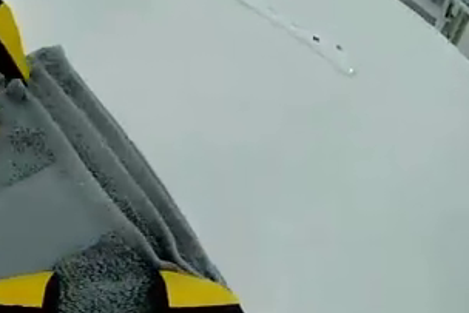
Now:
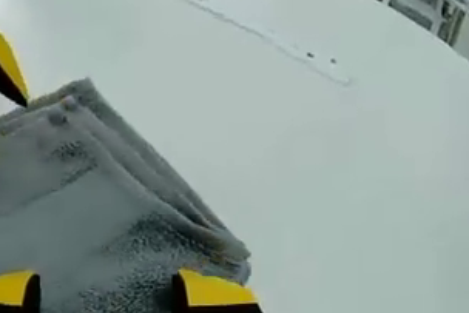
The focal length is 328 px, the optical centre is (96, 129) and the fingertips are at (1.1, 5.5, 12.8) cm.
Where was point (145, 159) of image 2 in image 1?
[114, 150]
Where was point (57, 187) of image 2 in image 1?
[9, 180]
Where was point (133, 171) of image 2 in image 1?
[96, 169]
